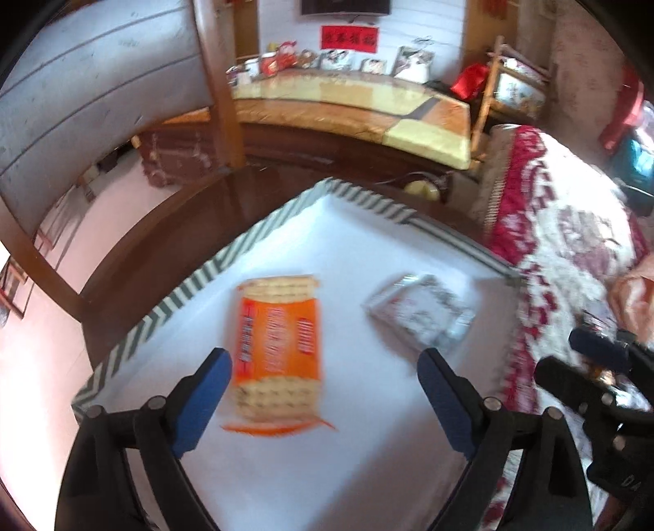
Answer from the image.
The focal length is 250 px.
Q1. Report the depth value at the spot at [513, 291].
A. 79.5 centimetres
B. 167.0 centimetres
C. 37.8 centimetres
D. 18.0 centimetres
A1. D

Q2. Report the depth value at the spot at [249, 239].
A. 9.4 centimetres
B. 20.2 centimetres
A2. B

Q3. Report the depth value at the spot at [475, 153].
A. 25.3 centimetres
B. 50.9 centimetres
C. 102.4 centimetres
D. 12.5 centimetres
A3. C

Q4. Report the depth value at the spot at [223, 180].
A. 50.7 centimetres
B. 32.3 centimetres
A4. B

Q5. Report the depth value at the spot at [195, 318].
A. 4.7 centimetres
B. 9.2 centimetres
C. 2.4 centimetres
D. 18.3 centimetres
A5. D

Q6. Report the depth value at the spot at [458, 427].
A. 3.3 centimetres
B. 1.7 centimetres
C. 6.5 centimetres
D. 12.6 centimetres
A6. C

